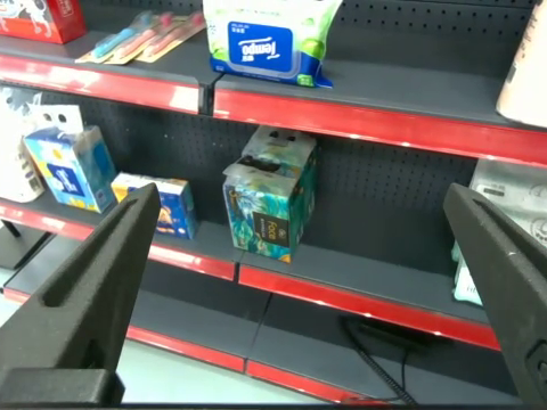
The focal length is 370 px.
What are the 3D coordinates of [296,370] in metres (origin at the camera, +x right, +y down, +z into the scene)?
(0.058, 0.410, 0.917)

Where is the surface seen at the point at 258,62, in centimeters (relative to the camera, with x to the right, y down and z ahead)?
(-2.0, -19.2, 50.4)

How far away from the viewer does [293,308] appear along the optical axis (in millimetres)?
1040

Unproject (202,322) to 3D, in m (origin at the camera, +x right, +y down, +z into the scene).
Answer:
(-0.190, 0.316, 0.999)

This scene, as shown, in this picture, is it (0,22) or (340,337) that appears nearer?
(0,22)

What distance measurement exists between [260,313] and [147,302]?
315 mm

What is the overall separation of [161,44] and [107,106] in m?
0.44

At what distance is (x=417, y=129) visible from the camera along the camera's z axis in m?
0.45

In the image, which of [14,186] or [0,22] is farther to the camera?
[14,186]

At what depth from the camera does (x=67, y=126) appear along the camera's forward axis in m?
0.76

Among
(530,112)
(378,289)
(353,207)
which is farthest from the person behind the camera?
(353,207)

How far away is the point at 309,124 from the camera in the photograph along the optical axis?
488 mm

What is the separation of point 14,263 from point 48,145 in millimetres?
702

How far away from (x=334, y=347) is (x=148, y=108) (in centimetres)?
76.4

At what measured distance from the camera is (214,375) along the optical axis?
38.13 inches

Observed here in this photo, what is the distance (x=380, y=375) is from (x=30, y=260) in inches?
41.33

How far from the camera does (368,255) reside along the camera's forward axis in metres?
0.77

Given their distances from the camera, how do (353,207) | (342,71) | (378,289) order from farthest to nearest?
(353,207) > (378,289) > (342,71)

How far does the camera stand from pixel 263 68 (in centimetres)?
50.7

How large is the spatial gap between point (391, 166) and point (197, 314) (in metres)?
0.63

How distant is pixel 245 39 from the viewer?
0.49 meters

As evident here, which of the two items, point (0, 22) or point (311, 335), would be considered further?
point (311, 335)

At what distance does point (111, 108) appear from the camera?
3.130 feet
